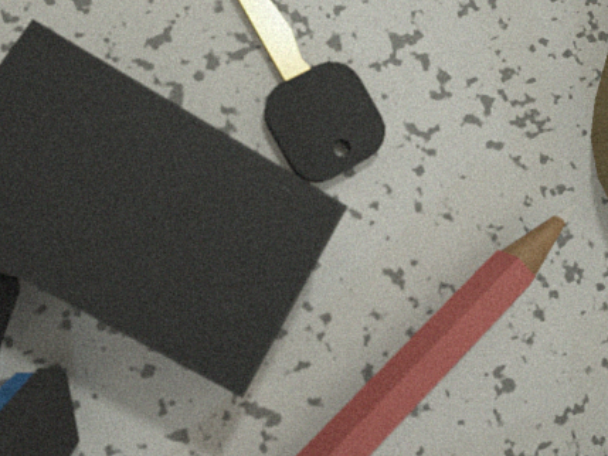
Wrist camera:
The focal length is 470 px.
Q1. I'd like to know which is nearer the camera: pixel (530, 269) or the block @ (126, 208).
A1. block @ (126, 208)

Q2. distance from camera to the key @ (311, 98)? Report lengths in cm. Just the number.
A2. 10.3

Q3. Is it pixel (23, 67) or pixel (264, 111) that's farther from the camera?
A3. pixel (264, 111)

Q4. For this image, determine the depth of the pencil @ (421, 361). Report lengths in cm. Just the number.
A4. 9.4

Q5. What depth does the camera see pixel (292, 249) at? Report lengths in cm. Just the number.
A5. 8.1

